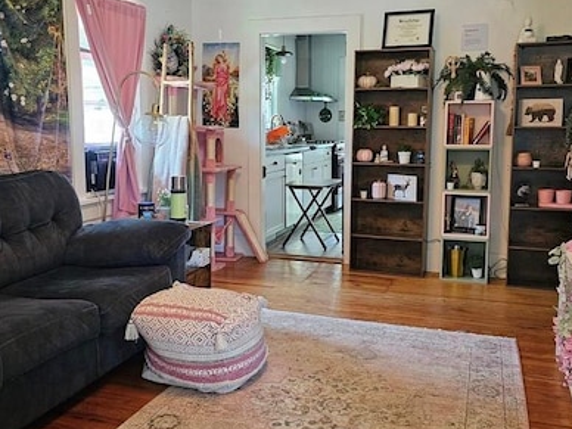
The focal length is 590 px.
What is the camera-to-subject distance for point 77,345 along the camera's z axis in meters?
2.47

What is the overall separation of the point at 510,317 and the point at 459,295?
0.54 meters

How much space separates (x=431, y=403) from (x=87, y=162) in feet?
9.08

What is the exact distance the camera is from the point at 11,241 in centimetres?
288

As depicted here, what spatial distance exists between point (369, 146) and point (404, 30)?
3.39 feet

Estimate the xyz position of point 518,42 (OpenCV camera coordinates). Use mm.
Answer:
(1762, -1313, 4455)

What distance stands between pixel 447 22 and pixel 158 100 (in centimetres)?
247

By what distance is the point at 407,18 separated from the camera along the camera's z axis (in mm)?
4847

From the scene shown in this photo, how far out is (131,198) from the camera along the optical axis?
174 inches

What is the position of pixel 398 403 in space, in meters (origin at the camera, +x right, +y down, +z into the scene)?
(0.50, 0.83, 2.67)

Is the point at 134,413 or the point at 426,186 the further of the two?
the point at 426,186

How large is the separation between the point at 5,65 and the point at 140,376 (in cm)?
189

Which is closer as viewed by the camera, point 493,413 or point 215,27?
point 493,413

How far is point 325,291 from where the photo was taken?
4.46 metres

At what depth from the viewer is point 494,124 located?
4740 mm

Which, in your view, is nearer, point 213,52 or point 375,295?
point 375,295

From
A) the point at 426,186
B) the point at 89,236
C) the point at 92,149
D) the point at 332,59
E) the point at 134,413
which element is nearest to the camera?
the point at 134,413

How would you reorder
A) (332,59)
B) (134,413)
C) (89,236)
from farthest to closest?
(332,59), (89,236), (134,413)

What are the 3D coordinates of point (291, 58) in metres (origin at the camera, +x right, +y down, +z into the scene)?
(0.07, -2.11, 7.84)

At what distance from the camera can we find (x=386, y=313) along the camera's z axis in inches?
156

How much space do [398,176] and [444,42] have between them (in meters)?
1.17

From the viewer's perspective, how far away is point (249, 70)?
5.36 meters

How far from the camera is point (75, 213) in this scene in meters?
3.34
